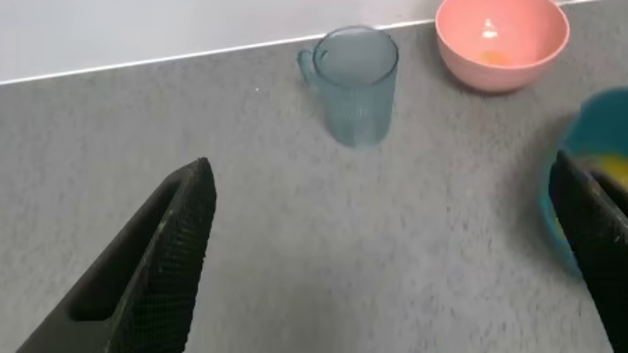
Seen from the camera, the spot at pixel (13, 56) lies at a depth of 24.7 in.
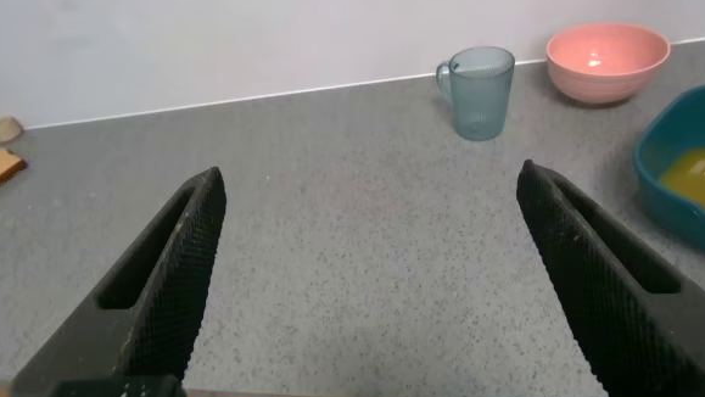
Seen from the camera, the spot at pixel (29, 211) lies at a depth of 27.5 in.
